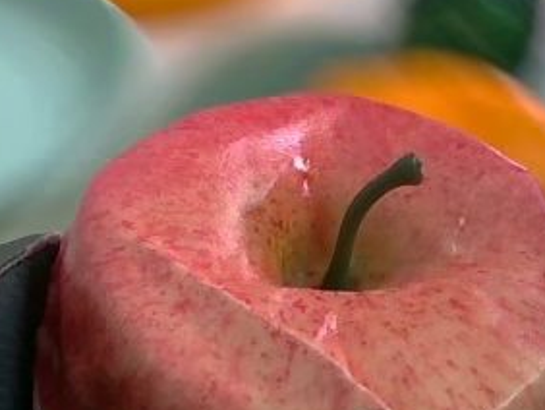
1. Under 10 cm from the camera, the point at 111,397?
yes
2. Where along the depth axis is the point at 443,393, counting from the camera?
~6.6 cm
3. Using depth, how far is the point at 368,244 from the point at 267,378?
~3.7 cm
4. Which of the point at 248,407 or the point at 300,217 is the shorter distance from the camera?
the point at 248,407
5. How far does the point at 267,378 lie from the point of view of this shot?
~6.5 cm
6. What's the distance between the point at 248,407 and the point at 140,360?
~1.1 cm
